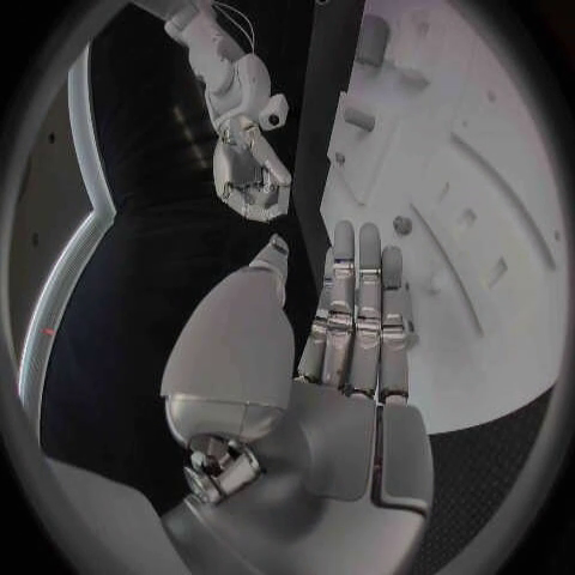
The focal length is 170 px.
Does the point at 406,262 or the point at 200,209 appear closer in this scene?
the point at 406,262

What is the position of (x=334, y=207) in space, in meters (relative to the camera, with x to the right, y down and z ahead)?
(0.088, -0.126, 0.297)

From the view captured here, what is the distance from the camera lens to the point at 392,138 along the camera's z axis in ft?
0.421

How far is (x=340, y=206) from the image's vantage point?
0.892ft

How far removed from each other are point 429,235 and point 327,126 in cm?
31.0

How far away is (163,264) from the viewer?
0.791 m

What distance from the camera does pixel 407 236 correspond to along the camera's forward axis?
0.441 feet

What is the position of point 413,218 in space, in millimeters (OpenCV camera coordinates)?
(119, -53, 123)

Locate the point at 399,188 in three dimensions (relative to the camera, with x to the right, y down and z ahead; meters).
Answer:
(0.115, -0.083, 0.135)

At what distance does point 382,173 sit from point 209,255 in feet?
2.985

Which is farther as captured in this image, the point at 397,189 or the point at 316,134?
the point at 316,134

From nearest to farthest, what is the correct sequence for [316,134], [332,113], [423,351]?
[423,351] < [332,113] < [316,134]

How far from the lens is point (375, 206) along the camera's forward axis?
178 millimetres

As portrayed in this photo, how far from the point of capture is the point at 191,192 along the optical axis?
3.678 ft

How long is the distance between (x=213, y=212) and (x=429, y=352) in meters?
1.255

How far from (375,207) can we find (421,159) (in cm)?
7.9

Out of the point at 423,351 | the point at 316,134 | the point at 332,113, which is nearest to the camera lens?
the point at 423,351

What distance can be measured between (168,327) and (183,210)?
2.615ft

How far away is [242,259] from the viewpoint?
865 mm

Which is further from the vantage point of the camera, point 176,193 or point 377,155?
point 176,193

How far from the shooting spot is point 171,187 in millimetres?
1044

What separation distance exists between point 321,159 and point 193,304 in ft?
2.372

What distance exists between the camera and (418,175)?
107mm
